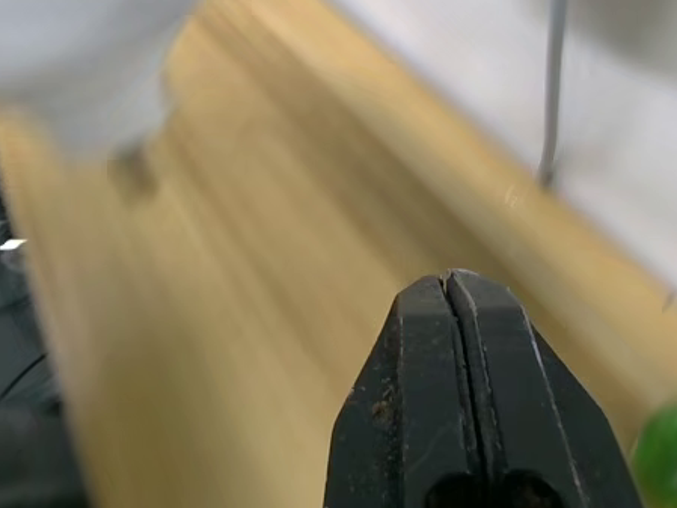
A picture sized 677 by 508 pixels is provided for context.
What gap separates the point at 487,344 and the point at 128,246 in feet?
1.114

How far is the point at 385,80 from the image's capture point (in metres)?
0.437

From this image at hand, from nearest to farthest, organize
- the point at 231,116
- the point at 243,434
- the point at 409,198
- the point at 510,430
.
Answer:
the point at 510,430 < the point at 243,434 < the point at 409,198 < the point at 231,116

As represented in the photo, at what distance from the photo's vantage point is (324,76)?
0.453 m

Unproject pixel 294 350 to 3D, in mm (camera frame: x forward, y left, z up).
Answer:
(308, 22, -49)

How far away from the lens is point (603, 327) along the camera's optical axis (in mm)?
286

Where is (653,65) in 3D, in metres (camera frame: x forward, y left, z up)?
(0.236, -0.135, 0.081)

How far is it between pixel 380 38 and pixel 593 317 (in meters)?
0.300

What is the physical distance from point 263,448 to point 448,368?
0.231 metres

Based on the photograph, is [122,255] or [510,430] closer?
[510,430]

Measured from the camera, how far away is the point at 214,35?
0.520 metres

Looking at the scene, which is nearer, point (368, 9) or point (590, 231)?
point (590, 231)

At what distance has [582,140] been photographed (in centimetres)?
30.8

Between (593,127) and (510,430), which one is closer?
(510,430)

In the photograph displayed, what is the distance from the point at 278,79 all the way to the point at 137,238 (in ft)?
0.559

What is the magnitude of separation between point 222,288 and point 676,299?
24.5 centimetres

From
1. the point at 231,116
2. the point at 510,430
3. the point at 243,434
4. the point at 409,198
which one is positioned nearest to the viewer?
the point at 510,430

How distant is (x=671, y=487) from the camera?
8.82 inches

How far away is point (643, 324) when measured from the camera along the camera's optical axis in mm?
283

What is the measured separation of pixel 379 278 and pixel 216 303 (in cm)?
9.1

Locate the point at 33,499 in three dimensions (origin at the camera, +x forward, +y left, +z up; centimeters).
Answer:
(40.2, 19.5, -15.8)

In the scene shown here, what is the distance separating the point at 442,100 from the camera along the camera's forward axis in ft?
1.355

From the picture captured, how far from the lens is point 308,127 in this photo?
1.372 feet
